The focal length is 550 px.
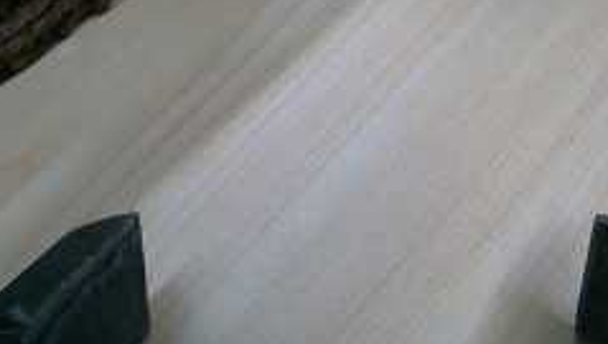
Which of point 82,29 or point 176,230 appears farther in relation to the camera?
point 82,29

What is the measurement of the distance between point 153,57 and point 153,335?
2.71 inches

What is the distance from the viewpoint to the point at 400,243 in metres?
0.111

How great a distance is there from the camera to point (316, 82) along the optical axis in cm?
13.3

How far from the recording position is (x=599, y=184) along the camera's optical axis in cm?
11.8

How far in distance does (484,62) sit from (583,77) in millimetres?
24

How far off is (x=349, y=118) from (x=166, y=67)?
1.81 inches

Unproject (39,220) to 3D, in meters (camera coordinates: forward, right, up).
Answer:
(0.114, -0.055, -0.010)

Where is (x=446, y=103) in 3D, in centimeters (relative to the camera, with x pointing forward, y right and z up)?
(13.0, 3.3, 1.6)

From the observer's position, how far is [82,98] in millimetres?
131

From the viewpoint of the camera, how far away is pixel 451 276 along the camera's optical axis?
0.107 m

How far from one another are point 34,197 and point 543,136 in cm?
11.2

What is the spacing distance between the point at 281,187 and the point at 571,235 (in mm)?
61

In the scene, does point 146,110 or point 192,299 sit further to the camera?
point 146,110

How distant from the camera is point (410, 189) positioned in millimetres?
118

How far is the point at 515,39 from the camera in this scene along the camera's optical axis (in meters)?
0.140

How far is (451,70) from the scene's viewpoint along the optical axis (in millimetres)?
135

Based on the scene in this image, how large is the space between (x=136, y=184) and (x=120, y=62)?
1.38 inches

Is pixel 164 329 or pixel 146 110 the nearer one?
pixel 164 329

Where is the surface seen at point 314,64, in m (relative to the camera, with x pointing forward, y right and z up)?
(0.136, 0.003, 0.026)

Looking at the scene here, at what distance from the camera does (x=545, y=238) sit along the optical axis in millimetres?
111
